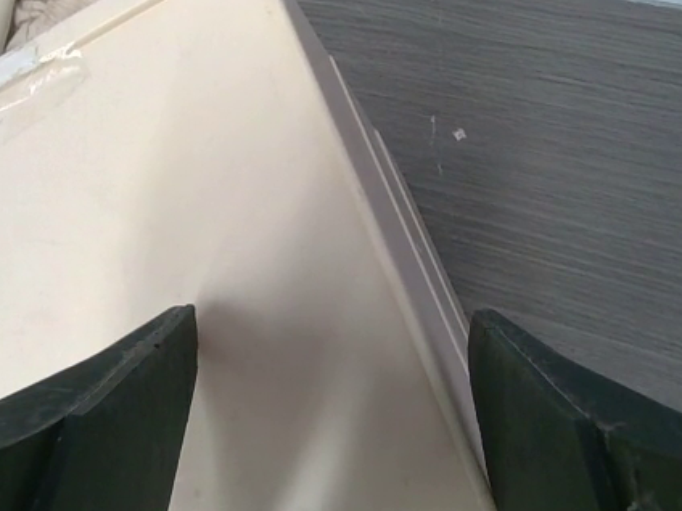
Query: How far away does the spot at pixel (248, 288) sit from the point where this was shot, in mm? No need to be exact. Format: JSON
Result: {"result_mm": 151}
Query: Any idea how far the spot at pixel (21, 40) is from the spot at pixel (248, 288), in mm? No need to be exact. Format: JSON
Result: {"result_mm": 402}
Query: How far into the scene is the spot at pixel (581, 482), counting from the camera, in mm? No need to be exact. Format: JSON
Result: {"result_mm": 80}
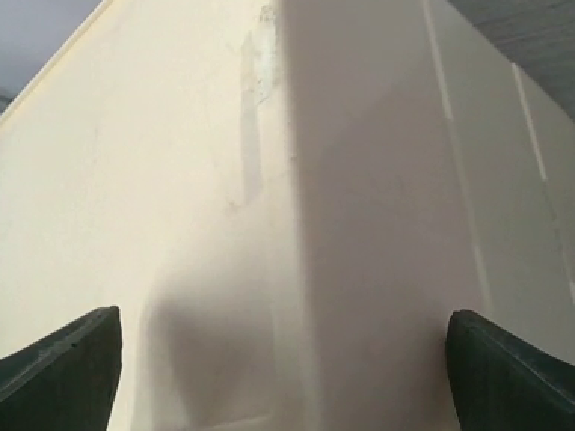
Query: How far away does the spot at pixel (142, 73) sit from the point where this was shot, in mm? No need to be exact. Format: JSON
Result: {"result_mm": 187}
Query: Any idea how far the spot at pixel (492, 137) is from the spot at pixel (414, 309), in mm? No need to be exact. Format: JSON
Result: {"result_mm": 100}
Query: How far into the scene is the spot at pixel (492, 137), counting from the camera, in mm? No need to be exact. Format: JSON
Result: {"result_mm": 216}
